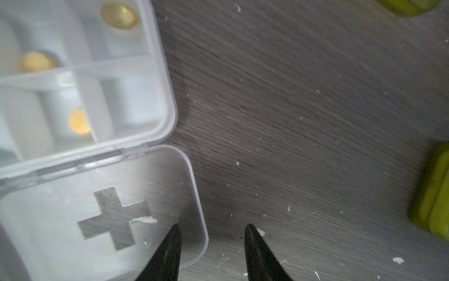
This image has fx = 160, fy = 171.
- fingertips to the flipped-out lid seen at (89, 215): 0.074 m
